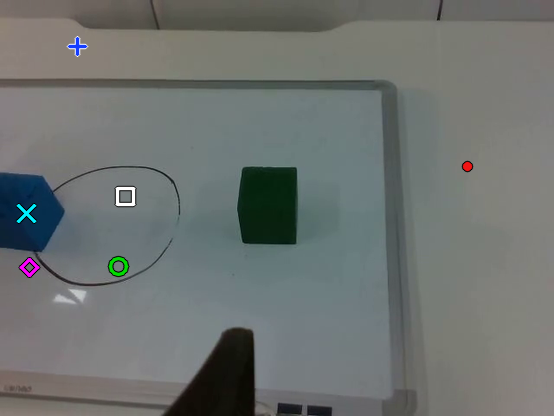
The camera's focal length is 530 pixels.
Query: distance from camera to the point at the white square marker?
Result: about 520 millimeters
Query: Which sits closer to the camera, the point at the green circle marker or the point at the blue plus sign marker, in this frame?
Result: the point at the green circle marker
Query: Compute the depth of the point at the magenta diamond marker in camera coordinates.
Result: about 474 millimeters
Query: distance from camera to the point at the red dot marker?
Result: about 516 millimeters
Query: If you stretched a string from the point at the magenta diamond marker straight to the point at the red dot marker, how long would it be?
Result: about 419 millimeters
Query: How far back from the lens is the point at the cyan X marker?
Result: about 451 millimeters
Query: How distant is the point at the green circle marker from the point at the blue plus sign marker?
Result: about 392 millimeters
